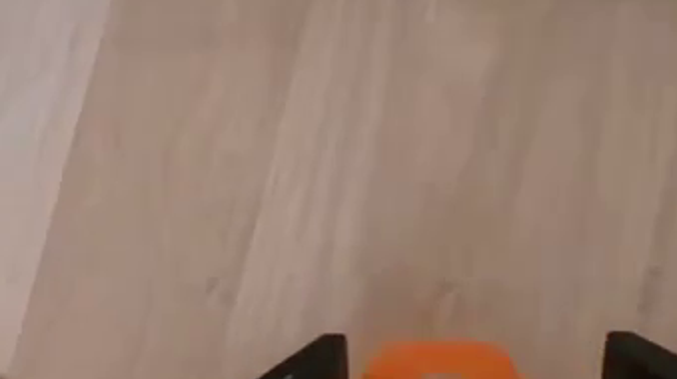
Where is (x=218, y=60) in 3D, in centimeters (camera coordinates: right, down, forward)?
(-2.8, -3.0, 16.2)

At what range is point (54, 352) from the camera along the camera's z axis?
0.153 m

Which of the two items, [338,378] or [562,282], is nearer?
[338,378]

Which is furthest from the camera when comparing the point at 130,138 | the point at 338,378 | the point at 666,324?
the point at 130,138

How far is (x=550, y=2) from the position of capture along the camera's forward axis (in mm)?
157

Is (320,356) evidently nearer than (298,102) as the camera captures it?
Yes

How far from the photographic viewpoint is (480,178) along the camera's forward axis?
0.151 m

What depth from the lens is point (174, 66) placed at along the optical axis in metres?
0.163

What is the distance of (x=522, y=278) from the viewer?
146 millimetres

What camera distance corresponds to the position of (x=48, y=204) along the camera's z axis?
160 millimetres

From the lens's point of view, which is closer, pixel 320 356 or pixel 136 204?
pixel 320 356

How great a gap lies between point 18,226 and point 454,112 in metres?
0.105

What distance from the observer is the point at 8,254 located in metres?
0.158

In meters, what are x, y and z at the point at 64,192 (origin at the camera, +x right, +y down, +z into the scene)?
(-0.063, 0.001, 0.160)

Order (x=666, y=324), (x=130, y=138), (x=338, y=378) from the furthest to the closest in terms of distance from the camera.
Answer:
1. (x=130, y=138)
2. (x=666, y=324)
3. (x=338, y=378)

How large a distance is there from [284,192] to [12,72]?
71 mm

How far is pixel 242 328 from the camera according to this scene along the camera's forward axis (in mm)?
150

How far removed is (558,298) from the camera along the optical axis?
0.144 meters

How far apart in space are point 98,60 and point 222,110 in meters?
0.032

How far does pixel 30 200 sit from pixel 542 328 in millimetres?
122

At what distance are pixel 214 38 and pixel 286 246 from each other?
0.173 ft

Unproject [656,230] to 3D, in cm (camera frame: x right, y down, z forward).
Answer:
(7.5, 0.9, 14.5)

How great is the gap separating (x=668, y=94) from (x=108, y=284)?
0.139 meters
